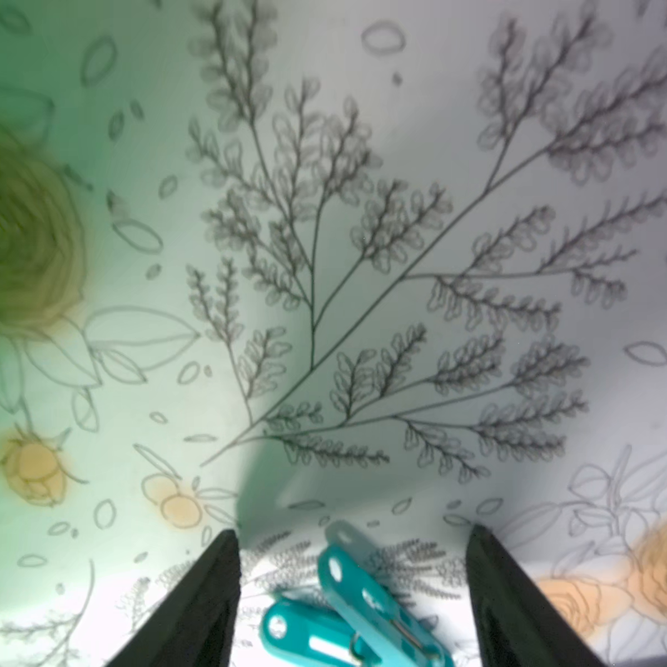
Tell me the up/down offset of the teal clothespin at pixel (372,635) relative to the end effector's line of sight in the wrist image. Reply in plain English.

Target offset 2.1 cm down.

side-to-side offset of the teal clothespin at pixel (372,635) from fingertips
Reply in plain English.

Maybe 0.5 cm right.

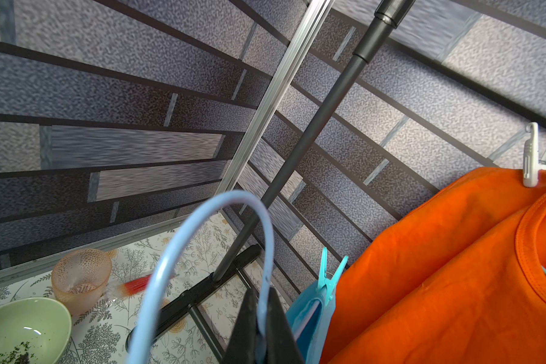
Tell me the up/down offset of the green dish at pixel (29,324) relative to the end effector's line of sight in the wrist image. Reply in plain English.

Target offset 24.1 cm down.

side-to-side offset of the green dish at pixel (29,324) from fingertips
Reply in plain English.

Maybe 35.5 cm left.

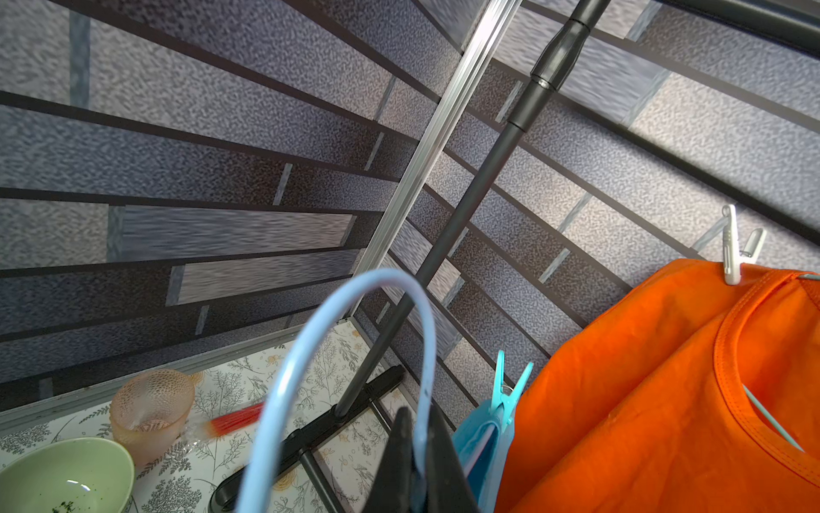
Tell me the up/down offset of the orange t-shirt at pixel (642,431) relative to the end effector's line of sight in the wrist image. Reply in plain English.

Target offset 19.1 cm down.

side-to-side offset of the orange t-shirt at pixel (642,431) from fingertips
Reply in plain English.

Maybe 22.9 cm right.

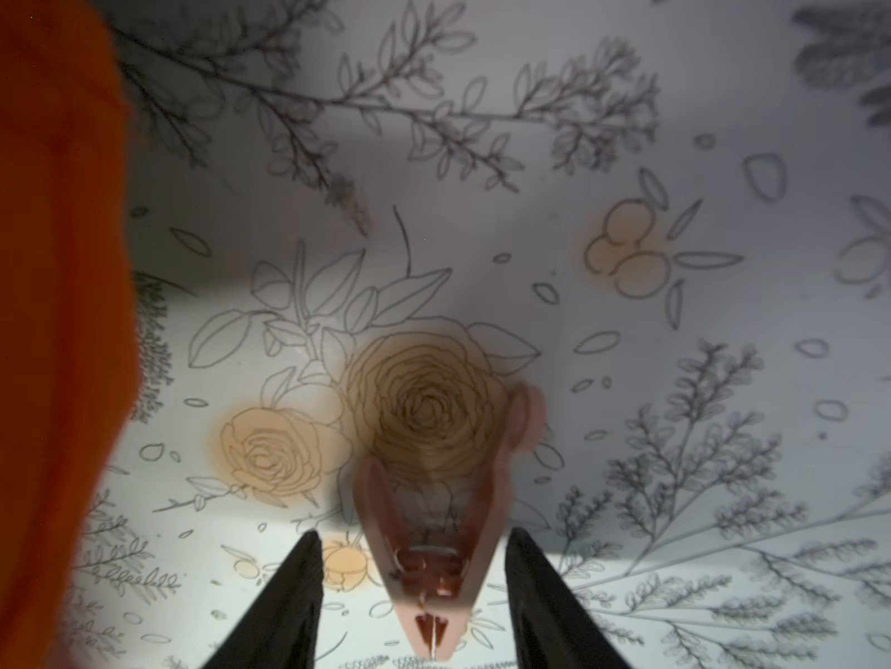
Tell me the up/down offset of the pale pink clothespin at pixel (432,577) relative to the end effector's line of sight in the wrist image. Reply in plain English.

Target offset 1.0 cm down.

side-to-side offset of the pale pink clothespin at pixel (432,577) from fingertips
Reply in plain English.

Maybe 0.5 cm right.

